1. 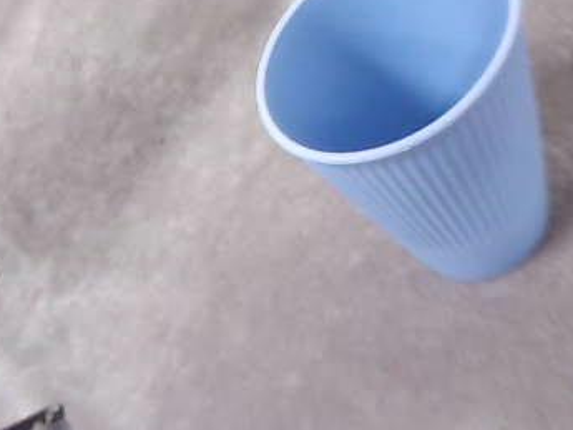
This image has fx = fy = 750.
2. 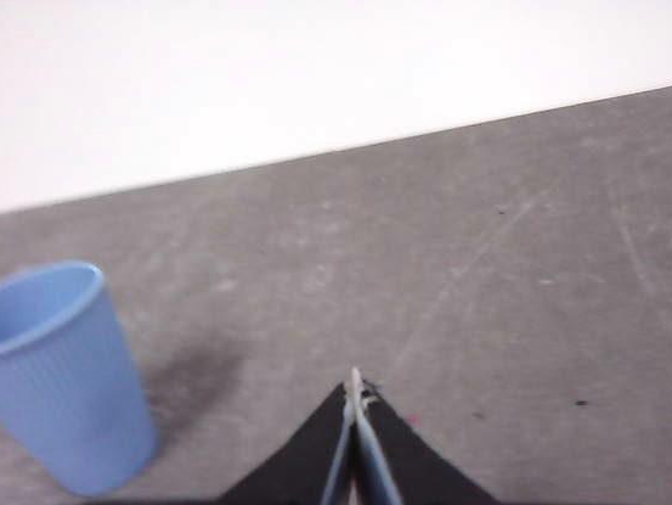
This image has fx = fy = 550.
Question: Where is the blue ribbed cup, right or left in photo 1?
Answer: right

